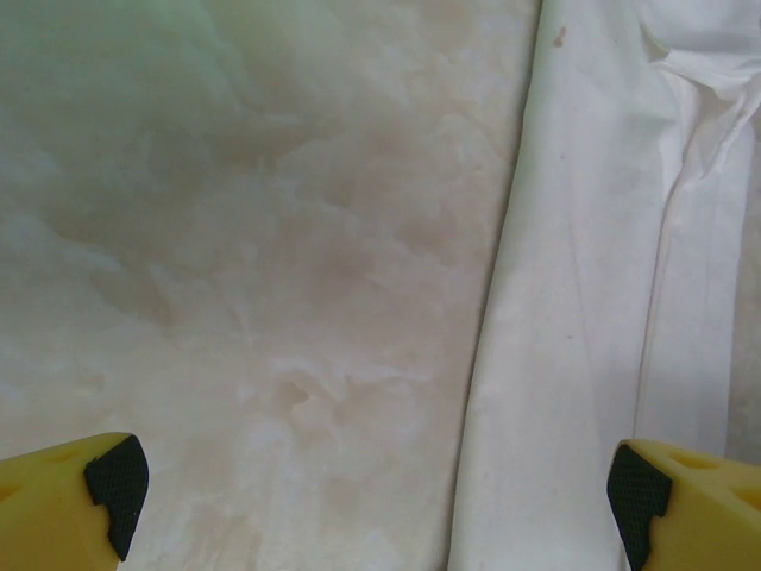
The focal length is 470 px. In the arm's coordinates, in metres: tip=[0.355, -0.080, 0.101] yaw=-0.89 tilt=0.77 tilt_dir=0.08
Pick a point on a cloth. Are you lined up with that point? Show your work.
Cloth: pixel (607, 342)
Going straight down, the gripper lands at: (260, 415)
Error right in the image ≈ 0.190 m
Error up in the image ≈ 0.031 m
Image right, in the arm's axes = (cos(yaw), sin(yaw)) = (cos(-0.89), sin(-0.89)) = (0.629, -0.777)
Image up, in the arm's axes = (-sin(yaw), cos(yaw)) = (0.777, 0.629)
Move = error right × image right + error up × image up = 0.190 × (0.629, -0.777) + 0.031 × (0.777, 0.629) = (0.144, -0.128) m
Goal = tip + move = (0.355, -0.080) + (0.144, -0.128) = (0.499, -0.208) m
Length of the move = √(0.144² + (-0.128)²) = 0.193 m
Lined up (within 0.02 m)? 0.193 ≥ 0.02, so no
